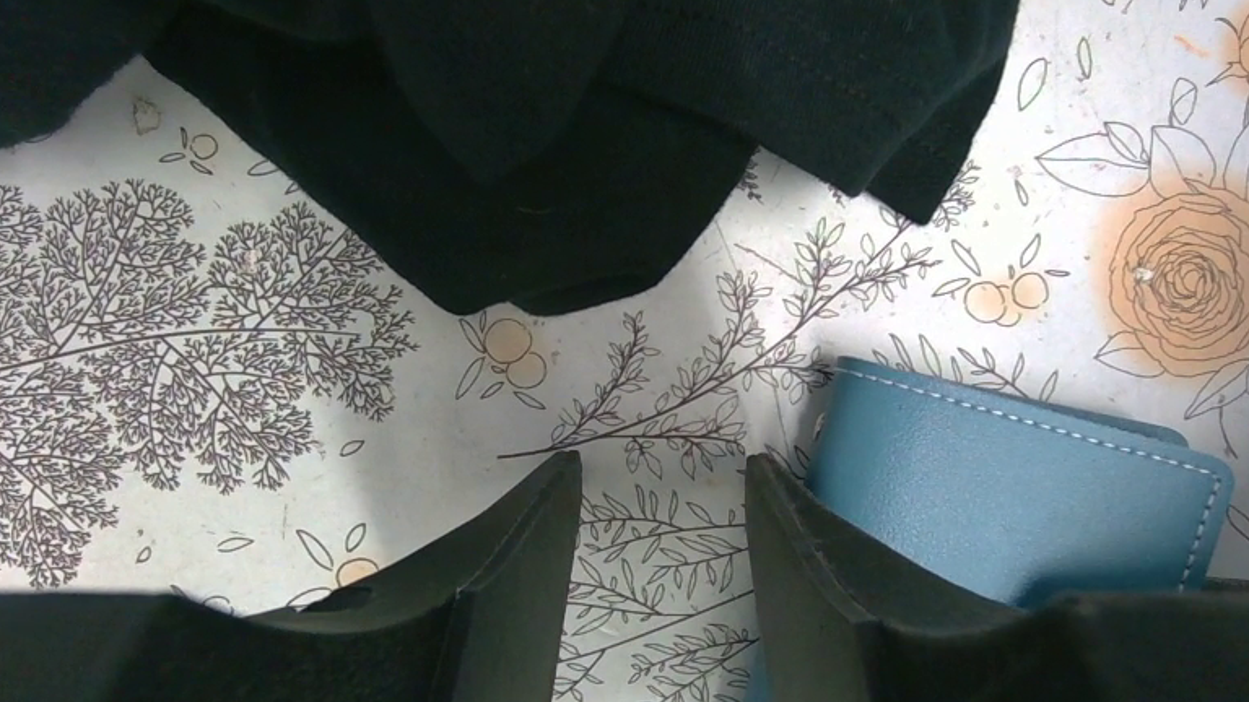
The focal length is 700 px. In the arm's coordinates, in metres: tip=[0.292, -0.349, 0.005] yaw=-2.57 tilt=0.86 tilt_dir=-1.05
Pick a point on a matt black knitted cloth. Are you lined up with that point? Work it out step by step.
Matt black knitted cloth: at (519, 129)
Spot straight below the gripper: (664, 465)
Offset right in the picture ≈ -0.020 m
Offset up in the picture ≈ 0.048 m
Picture right, in the arm's axes = (cos(yaw), sin(yaw)) = (cos(-2.57), sin(-2.57)) = (-0.841, -0.541)
Picture up, in the arm's axes = (-sin(yaw), cos(yaw)) = (0.541, -0.841)
Move = offset right · picture right + offset up · picture up = -0.020 · (-0.841, -0.541) + 0.048 · (0.541, -0.841) = (0.043, -0.030) m
Target = tip + move = (0.292, -0.349) + (0.043, -0.030) = (0.335, -0.379) m
Distance to move = √(0.043² + (-0.030)²) = 0.052 m
Lined up (within 0.02 m)? 0.052 ≥ 0.02, so no
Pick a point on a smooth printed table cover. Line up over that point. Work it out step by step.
Smooth printed table cover: at (422, 452)
Spot straight below the gripper: (664, 465)
Offset right in the picture ≈ -0.053 m
Offset up in the picture ≈ 0.003 m
Picture right, in the arm's axes = (cos(yaw), sin(yaw)) = (cos(-2.57), sin(-2.57)) = (-0.841, -0.541)
Picture up, in the arm's axes = (-sin(yaw), cos(yaw)) = (0.541, -0.841)
Move = offset right · picture right + offset up · picture up = -0.053 · (-0.841, -0.541) + 0.003 · (0.541, -0.841) = (0.046, 0.026) m
Target = tip + move = (0.292, -0.349) + (0.046, 0.026) = (0.338, -0.323) m
Distance to move = √(0.046² + 0.026²) = 0.053 m
Lined up before the move (within 0.02 m)? 0.053 ≥ 0.02, so no
